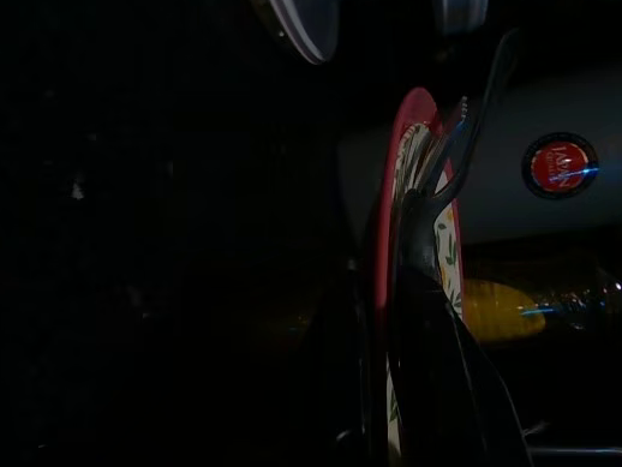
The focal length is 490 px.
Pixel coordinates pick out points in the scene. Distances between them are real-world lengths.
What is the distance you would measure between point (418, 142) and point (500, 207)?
0.256 metres

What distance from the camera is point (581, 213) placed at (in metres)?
0.364

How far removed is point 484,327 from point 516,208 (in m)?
0.170

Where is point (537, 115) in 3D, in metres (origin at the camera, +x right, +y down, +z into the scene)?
(0.168, -0.087, 0.351)

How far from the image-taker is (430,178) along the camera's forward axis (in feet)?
0.477

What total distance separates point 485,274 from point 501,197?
13.8 centimetres

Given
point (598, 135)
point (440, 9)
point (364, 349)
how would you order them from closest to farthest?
point (364, 349) → point (440, 9) → point (598, 135)

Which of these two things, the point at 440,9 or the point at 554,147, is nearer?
the point at 440,9

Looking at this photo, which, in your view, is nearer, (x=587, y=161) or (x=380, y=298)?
(x=380, y=298)

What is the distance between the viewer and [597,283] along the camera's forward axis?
44.9 cm

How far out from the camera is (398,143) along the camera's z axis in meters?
0.122

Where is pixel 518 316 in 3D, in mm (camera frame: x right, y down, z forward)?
(207, 83, 480)

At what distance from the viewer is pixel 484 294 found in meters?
0.484

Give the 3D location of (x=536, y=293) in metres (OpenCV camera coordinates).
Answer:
(0.220, 0.059, 0.468)

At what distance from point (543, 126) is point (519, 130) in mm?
17

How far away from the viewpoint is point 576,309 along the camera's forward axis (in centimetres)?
45.8

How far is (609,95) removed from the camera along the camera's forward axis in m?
0.337

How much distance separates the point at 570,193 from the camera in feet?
1.160

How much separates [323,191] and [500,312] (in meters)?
0.232

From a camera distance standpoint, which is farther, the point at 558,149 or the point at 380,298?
the point at 558,149

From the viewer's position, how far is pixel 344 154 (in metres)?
0.395

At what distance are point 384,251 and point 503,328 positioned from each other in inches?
17.42

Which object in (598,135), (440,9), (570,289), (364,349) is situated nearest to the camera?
(364,349)
